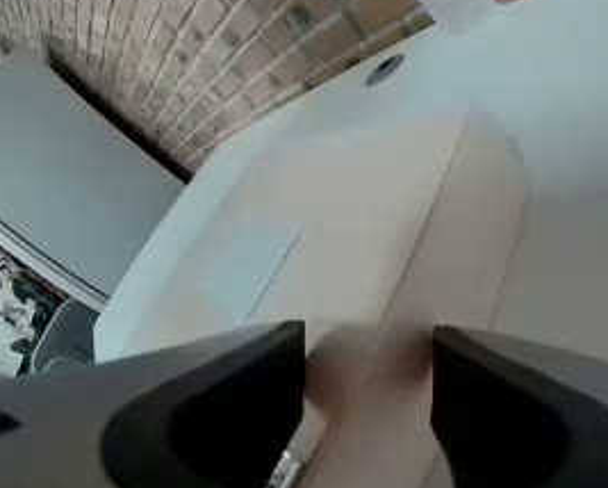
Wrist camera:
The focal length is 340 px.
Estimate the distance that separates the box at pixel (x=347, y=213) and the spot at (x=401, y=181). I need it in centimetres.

2.5 centimetres

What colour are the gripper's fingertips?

Black

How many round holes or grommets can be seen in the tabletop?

One

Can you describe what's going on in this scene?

A gripper with two dark fingers is positioned at a pale, cream-coloured box resting on a white table. Behind the table is a brick wall, with a large grey panel to the left and some blurry clutter at the far left edge.

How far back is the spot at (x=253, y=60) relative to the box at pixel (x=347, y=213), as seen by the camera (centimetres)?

47.0 centimetres

